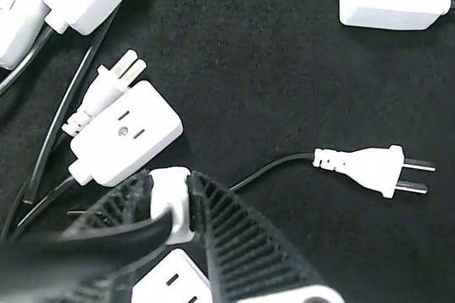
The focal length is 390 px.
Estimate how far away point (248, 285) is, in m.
0.085
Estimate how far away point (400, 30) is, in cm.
21.1
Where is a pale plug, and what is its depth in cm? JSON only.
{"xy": [104, 87], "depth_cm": 18.8}
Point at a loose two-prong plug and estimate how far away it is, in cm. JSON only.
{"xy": [374, 170], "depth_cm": 18.0}
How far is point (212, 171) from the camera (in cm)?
19.4
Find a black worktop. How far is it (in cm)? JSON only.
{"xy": [271, 79], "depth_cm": 20.6}
